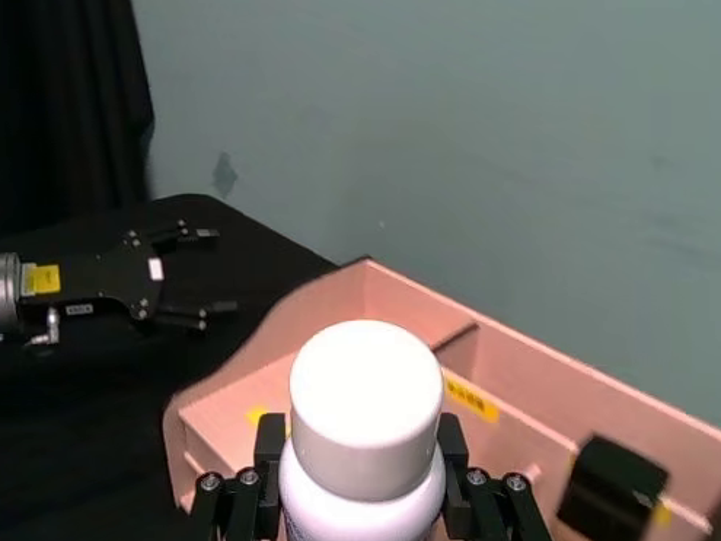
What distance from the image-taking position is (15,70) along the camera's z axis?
90.3cm

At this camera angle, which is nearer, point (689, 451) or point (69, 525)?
point (689, 451)

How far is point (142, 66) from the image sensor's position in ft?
3.182

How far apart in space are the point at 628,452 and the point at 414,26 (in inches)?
16.91

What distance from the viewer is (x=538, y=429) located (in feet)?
1.036

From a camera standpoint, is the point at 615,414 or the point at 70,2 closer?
the point at 615,414

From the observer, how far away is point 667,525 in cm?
27.7

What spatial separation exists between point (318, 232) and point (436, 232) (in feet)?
0.670

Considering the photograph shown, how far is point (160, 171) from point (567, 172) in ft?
2.653

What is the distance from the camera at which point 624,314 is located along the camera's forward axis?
49.2cm

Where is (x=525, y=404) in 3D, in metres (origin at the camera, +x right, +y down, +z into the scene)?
(0.108, 0.088, 0.386)

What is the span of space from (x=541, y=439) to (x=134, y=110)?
2.990ft

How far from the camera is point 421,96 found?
0.572m

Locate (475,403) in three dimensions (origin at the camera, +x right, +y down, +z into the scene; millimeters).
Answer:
(67, 78, 343)

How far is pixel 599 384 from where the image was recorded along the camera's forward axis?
0.341 meters

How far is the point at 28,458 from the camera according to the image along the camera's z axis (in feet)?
1.426

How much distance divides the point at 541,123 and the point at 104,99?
767 millimetres

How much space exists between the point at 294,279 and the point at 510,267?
27.0 centimetres

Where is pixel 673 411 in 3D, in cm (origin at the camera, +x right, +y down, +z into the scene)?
(16.8, 7.6, 31.7)

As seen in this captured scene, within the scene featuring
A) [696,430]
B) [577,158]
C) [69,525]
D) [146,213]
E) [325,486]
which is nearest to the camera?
[325,486]

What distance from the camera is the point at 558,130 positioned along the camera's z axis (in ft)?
1.581

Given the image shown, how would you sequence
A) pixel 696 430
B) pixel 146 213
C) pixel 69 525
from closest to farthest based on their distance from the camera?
pixel 696 430 → pixel 69 525 → pixel 146 213
